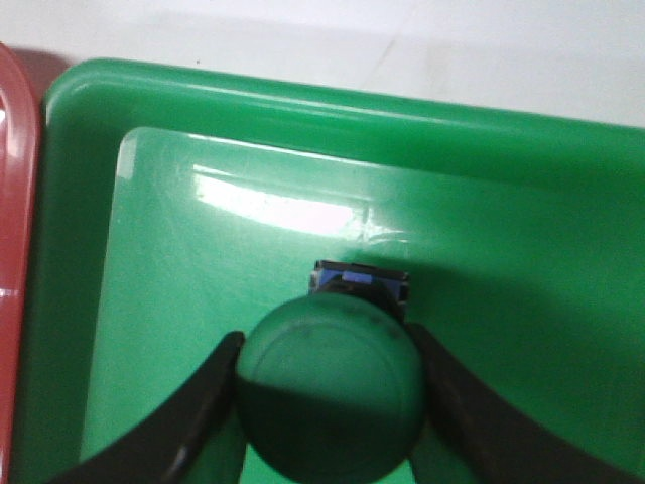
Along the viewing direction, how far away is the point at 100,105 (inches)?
7.3 in
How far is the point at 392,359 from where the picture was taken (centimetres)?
9.4 cm
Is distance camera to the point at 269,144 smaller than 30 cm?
yes
